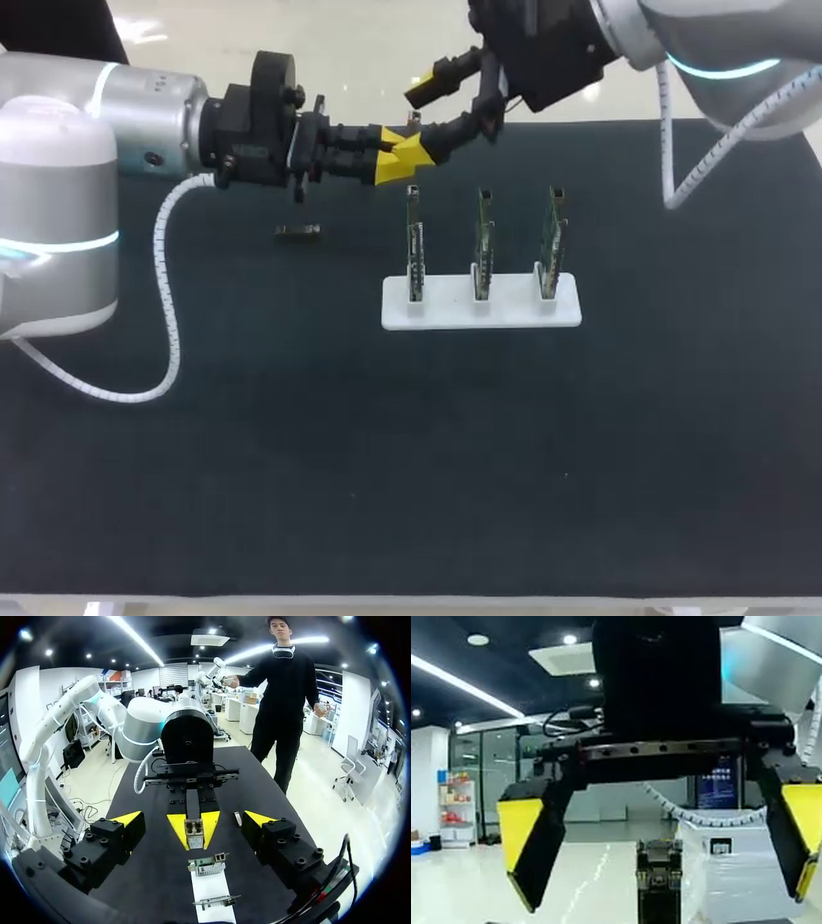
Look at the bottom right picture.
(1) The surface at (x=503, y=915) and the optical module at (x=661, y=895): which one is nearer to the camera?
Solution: The optical module at (x=661, y=895)
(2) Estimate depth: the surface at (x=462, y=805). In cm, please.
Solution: About 569.3 centimetres
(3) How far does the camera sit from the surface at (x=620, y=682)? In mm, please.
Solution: About 177 millimetres
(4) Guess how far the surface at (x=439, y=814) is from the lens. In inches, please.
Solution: About 218.8 inches
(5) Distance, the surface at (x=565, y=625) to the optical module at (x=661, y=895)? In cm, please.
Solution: About 348.9 centimetres
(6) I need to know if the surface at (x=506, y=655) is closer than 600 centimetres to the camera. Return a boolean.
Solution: True
